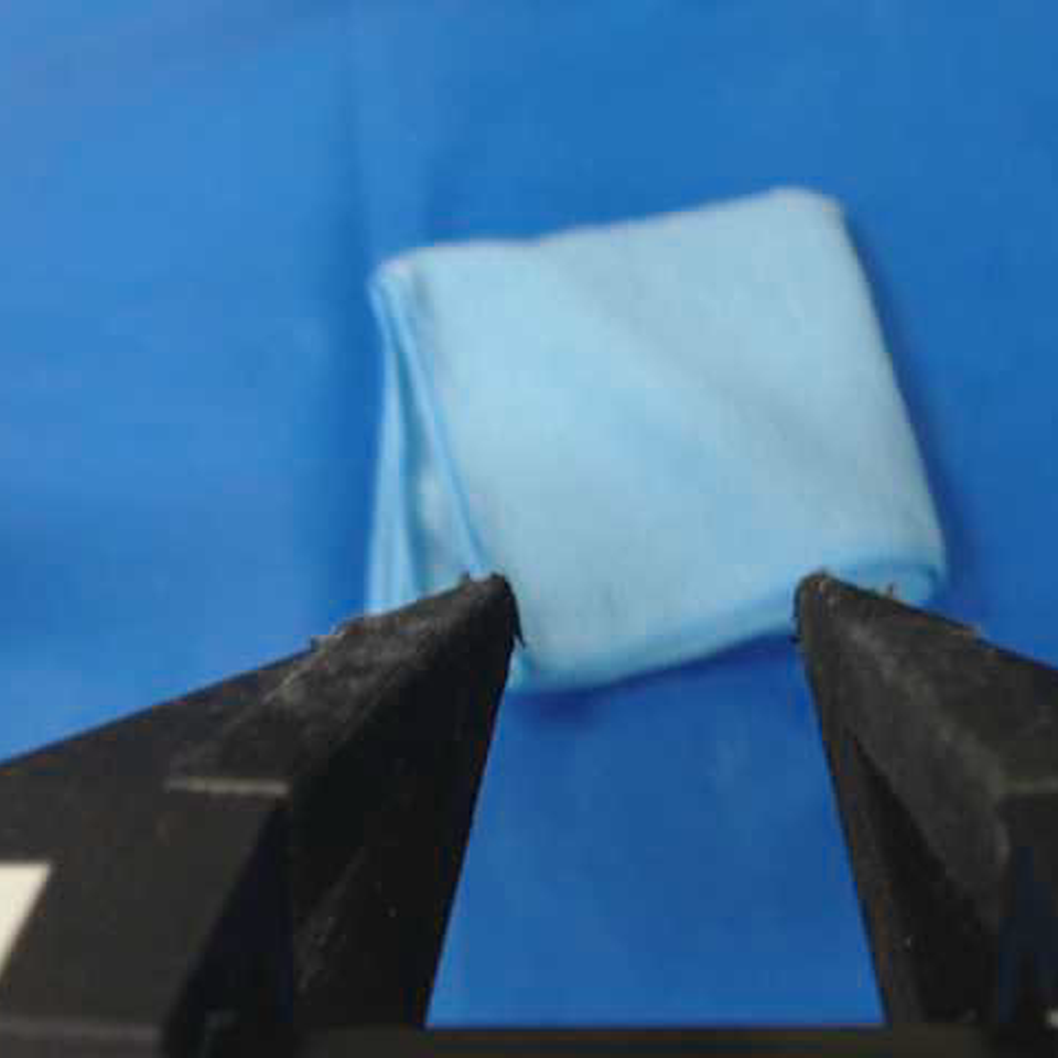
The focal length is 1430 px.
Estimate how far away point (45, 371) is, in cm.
44.9
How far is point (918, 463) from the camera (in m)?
0.391
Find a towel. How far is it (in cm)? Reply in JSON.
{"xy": [649, 419], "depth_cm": 39.9}
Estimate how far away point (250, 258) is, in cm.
46.8
